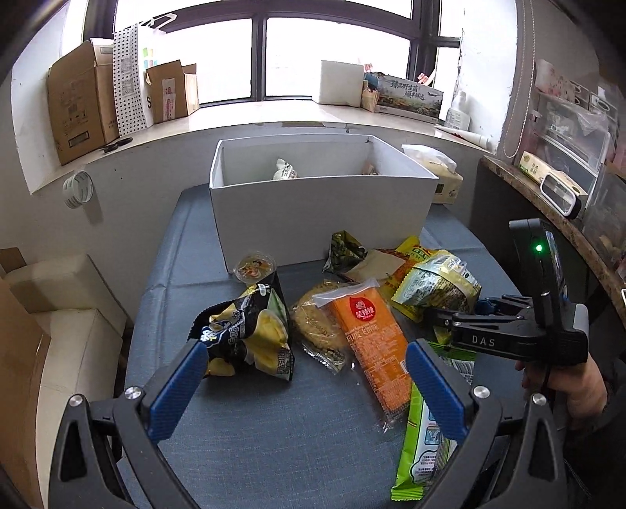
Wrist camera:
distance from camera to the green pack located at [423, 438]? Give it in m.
Around 0.148m.

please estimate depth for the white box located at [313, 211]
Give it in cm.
Around 26.3cm.

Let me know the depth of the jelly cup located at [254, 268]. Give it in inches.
Around 10.4in.

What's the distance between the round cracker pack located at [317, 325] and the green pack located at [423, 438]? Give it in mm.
Around 148mm.

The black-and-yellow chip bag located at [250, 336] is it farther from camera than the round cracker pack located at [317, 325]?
No.

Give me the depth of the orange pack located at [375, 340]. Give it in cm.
Around 21.3cm.

